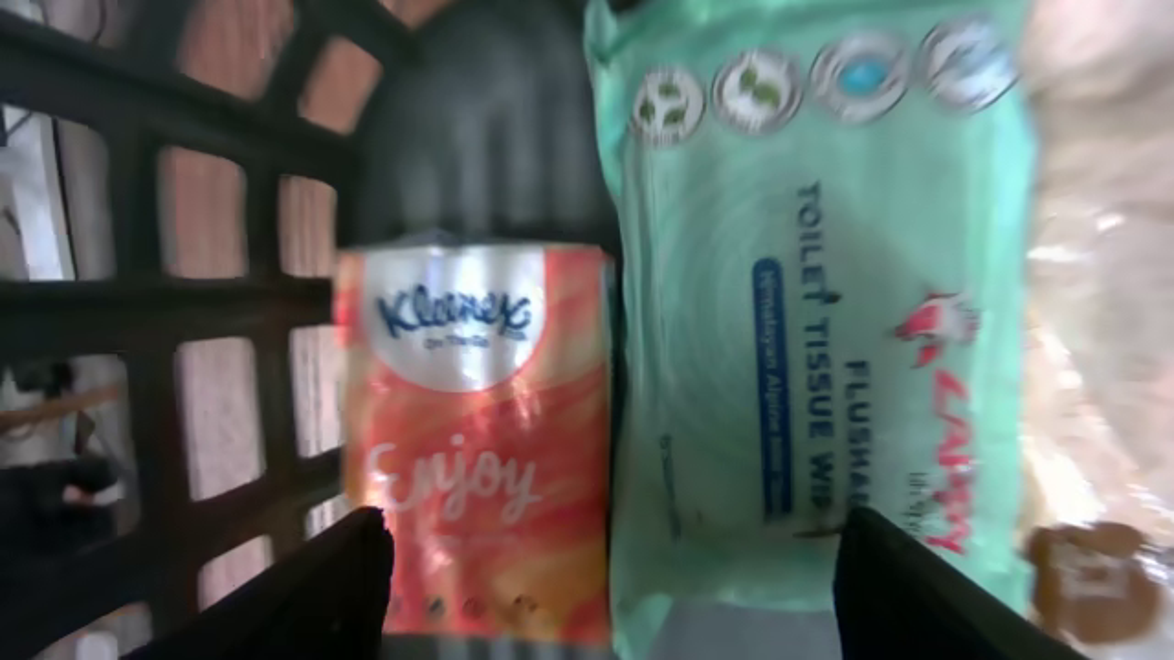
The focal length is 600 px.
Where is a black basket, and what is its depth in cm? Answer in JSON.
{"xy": [166, 314], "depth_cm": 8.9}
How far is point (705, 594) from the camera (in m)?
0.112
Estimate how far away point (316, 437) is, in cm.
11.7
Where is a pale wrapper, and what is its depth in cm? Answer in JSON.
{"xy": [1083, 569], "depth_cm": 10.6}
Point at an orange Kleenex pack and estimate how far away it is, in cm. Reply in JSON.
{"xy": [488, 440], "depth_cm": 10.9}
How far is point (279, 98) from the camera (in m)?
0.102
